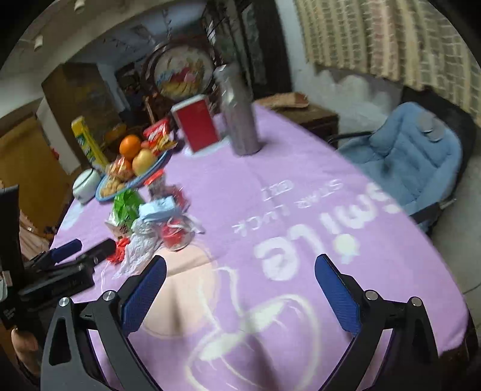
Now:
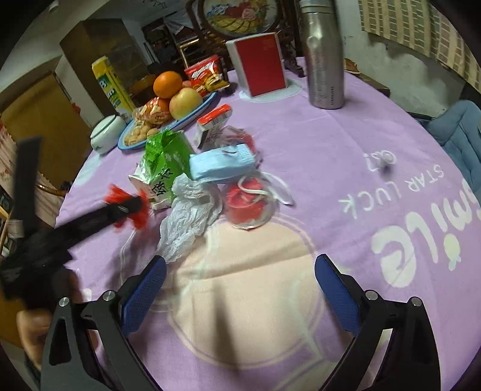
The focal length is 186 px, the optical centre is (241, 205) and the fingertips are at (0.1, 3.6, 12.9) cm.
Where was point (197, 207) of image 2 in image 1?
[148, 239]
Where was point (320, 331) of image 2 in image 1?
[217, 310]
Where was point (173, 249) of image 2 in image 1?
[133, 266]
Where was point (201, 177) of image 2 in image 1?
[144, 218]
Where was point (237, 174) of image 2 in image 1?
[166, 216]
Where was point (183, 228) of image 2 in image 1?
[140, 253]
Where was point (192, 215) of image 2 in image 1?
[145, 244]
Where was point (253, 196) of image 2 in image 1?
[175, 229]
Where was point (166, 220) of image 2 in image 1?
[128, 247]
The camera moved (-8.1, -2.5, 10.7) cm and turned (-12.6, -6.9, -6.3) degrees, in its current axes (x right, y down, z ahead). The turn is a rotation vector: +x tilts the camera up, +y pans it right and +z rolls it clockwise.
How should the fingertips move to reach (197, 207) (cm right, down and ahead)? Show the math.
In image 1: (148, 239)
Lens distortion: too large to triangulate
Depth by eye ≈ 19.9 cm
Right of the camera = (x − centre x) × depth ÷ focal length = (197 − 241) × 19.9 ÷ 186 = -4.7 cm
Down from the camera = (y − centre y) × depth ÷ focal length = (207 − 205) × 19.9 ÷ 186 = 0.2 cm
Offset = (right, down, depth) − fingertips = (-4.7, 0.2, 19.9) − (0.1, 3.6, 12.9) = (-4.8, -3.4, 7.0) cm
If I closed now, would that point be between the fingertips? no
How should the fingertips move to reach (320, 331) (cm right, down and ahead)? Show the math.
In image 1: (217, 310)
Lens distortion: too large to triangulate
Depth by eye ≈ 11.8 cm
Right of the camera ≈ 6.6 cm
Down from the camera ≈ 10.5 cm
Offset = (right, down, depth) − fingertips = (6.6, 10.5, 11.8) − (0.1, 3.6, 12.9) = (6.5, 6.9, -1.1) cm
If I closed now, would that point be between the fingertips? no
